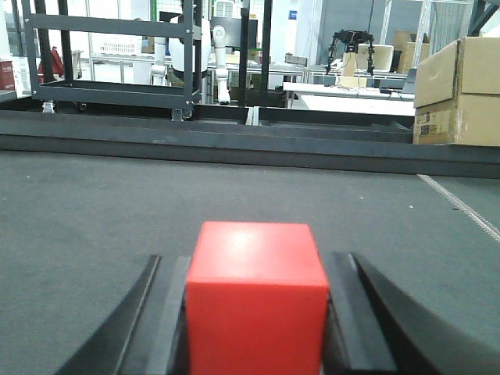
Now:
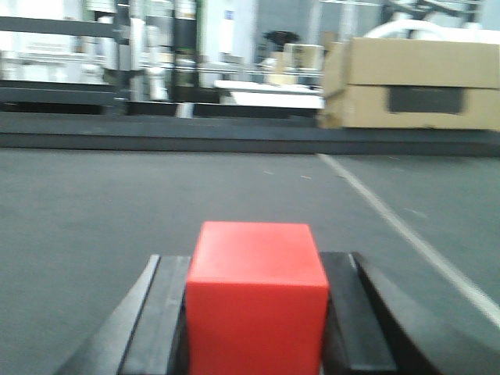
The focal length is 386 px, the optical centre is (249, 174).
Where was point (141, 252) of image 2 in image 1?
hidden
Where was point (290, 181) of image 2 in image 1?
[391, 211]
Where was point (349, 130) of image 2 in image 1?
[459, 149]
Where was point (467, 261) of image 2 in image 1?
out of view
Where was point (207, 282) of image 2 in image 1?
moved
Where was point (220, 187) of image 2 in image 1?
[308, 215]
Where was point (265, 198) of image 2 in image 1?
[366, 234]
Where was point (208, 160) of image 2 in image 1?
[288, 178]
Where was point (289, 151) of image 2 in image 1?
[381, 169]
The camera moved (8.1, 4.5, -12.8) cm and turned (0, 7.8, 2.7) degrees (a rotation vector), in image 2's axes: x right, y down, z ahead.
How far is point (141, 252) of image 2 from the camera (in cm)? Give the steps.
In image 1: hidden, so can't triangulate
Estimated depth ~ 59.6 cm
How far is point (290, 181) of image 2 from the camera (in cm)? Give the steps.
In image 1: (391, 211)
Lens distortion: small
With the camera's turn undone = (391, 211) rotated by (0, -7.8, -2.7) degrees = (335, 204)
Parallax in x = 335 - 290 = 45 px
Pixels from centre = 335 - 249 = 86 px
Depth = (focal length * move right - pixels from centre * move ahead) / parallax = (386 * 8.1 - 86 * (-12.8)) / 45 = (3126.6 - (-1100.8)) / 45 = 4227.4 / 45 = 93.9 cm
